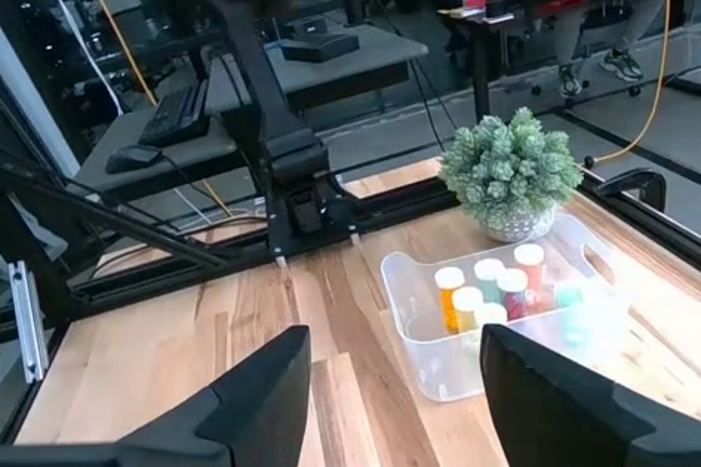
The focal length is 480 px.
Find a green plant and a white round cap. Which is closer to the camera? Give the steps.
Green plant: pixel (510, 172), depth ≈ 50.7 cm
White round cap: pixel (489, 267), depth ≈ 45.4 cm
Compare the depths: 45.4 < 50.7
Closer to the camera: white round cap
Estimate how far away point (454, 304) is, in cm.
42.7
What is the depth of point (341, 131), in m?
3.594
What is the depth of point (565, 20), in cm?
274.9
